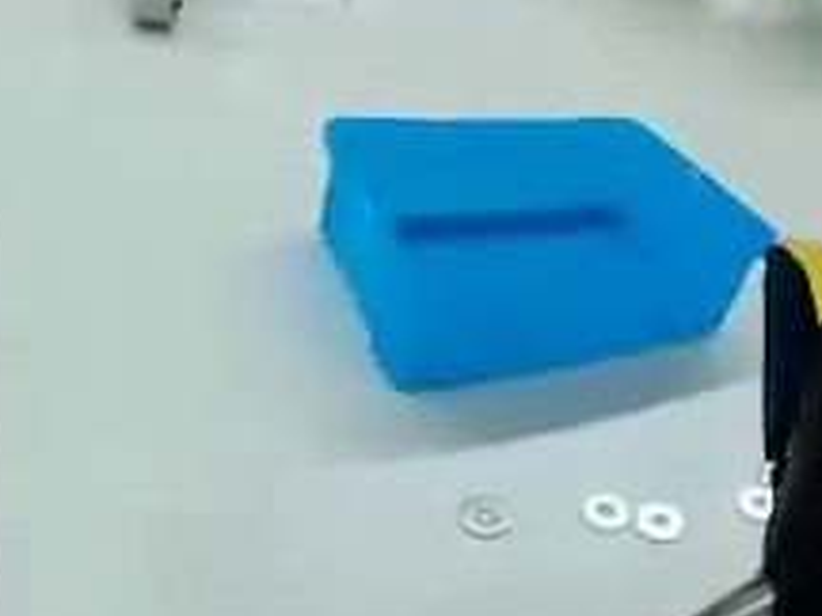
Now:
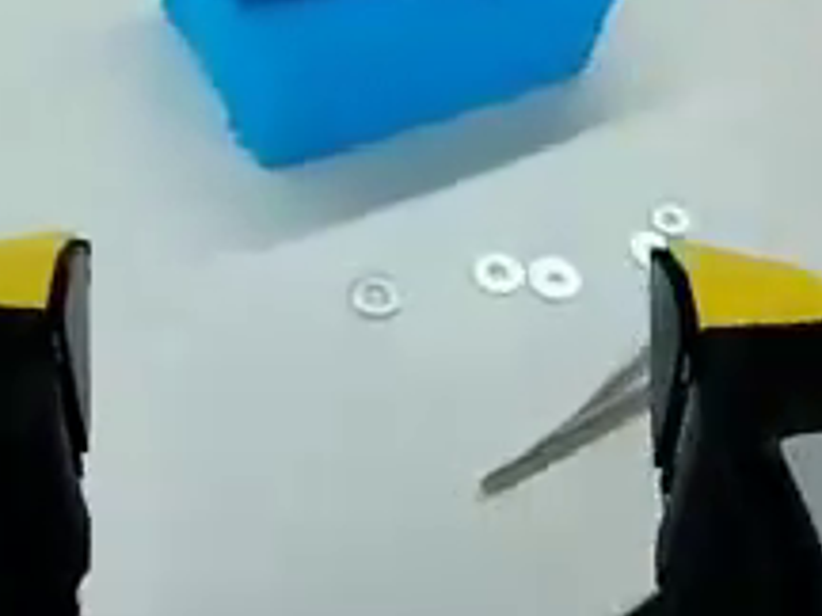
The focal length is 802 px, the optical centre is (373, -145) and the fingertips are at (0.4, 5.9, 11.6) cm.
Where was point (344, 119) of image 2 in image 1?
[479, 354]
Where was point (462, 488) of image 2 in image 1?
out of view
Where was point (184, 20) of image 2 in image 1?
[339, 245]
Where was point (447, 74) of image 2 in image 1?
[585, 324]
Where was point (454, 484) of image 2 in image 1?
out of view
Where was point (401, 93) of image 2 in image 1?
[539, 337]
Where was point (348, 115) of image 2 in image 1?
[484, 351]
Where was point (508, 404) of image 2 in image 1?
out of view
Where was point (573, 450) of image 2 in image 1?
out of view
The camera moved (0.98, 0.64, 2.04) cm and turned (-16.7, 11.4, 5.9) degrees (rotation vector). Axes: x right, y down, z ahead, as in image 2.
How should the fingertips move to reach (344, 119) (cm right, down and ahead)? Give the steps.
Same point in image 1: (479, 354)
Lens distortion: too large to triangulate
Estimated depth: about 25.9 cm
Right of the camera: about -1.0 cm
Down from the camera: about 8.9 cm
Offset = (right, down, depth) - fingertips = (-1.0, 8.9, 25.9) - (0.4, 5.9, 11.6) = (-1.4, 3.0, 14.3) cm
Between the fingers? no
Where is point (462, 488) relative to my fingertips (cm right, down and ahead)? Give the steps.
Same point in image 1: out of view, so can't triangulate
Estimated depth: about 15.5 cm
Right of the camera: about 2.2 cm
Down from the camera: about 16.0 cm
Offset = (right, down, depth) - fingertips = (2.2, 16.0, 15.5) - (0.4, 5.9, 11.6) = (1.8, 10.1, 3.9) cm
Between the fingers? no
